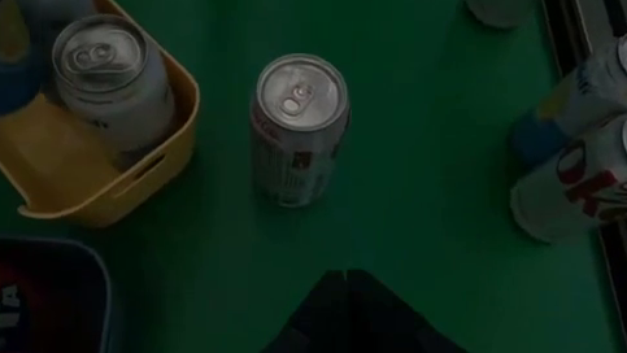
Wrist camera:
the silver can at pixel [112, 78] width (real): 6.5 centimeters
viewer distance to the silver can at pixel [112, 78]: 25.2 centimeters
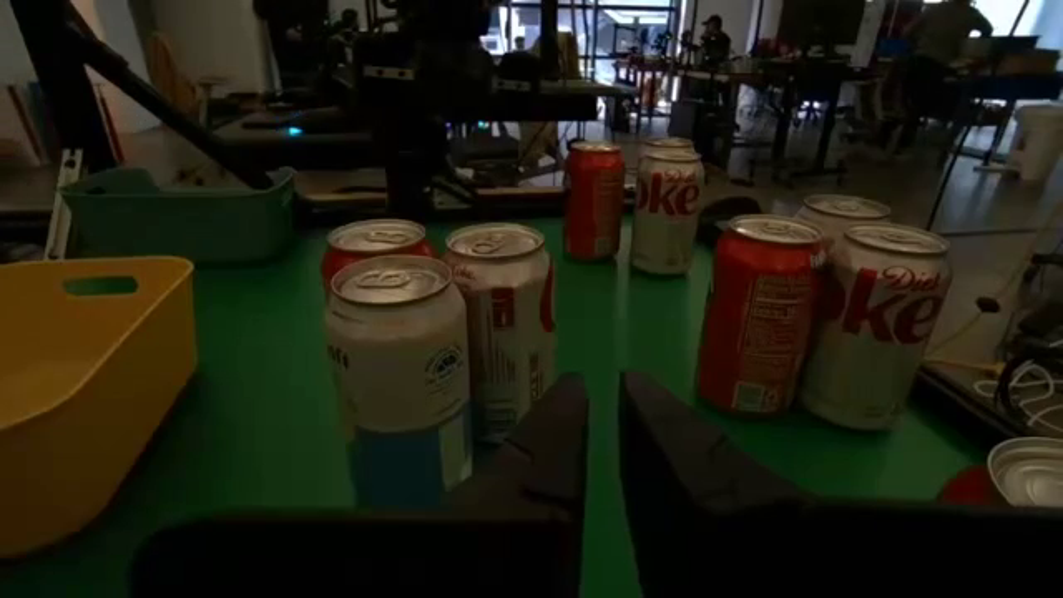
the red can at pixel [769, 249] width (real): 6.1 centimeters
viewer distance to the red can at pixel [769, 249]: 31.2 centimeters
